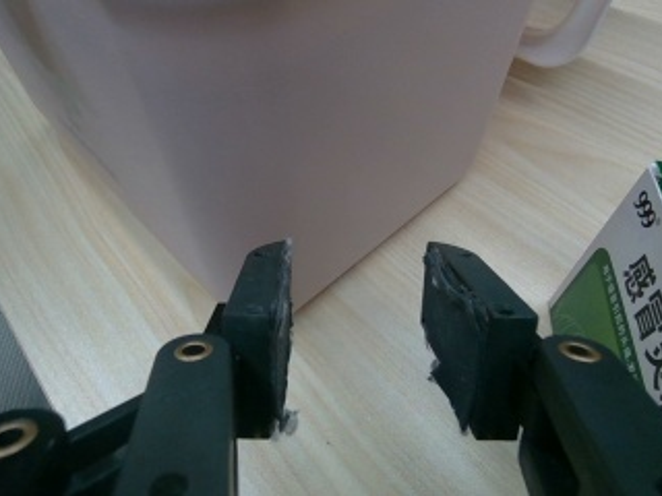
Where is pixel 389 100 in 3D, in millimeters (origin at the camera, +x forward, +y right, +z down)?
(113, 15, -37)

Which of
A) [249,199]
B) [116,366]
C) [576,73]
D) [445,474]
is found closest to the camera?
[249,199]

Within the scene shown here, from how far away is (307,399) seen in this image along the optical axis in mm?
161

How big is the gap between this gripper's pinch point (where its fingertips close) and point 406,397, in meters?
0.070

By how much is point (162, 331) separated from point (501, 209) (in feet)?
0.531

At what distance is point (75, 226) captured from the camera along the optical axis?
8.26 inches

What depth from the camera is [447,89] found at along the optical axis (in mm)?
146

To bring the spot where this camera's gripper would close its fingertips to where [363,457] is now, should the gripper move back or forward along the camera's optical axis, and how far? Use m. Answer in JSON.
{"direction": "forward", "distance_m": 0.037}

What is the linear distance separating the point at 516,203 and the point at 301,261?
0.121m

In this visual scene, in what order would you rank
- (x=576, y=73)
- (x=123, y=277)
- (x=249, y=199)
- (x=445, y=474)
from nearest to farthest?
1. (x=249, y=199)
2. (x=445, y=474)
3. (x=123, y=277)
4. (x=576, y=73)

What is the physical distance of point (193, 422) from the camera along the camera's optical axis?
0.056 m

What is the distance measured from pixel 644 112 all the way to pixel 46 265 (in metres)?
0.324

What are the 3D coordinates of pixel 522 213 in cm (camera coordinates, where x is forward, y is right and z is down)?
(21.4, 9.0, -1.6)

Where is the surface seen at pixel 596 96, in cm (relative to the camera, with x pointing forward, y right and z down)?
(26.9, 15.7, -9.0)

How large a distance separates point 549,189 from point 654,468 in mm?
196

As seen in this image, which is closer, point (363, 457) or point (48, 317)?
point (363, 457)

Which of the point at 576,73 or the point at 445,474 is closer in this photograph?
the point at 445,474

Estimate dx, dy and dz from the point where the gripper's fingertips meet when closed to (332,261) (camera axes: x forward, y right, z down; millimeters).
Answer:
(60, -5, -3)

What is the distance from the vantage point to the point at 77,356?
6.71 inches

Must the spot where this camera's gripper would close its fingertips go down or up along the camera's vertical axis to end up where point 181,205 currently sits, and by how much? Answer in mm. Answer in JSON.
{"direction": "up", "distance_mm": 19}

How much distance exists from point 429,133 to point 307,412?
4.29 inches

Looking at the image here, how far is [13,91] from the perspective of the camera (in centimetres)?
27.6

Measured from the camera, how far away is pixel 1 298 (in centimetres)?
18.6

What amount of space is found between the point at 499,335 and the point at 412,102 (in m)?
0.077

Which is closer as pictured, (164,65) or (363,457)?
(164,65)

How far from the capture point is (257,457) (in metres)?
0.149

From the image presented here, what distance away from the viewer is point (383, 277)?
0.192 meters
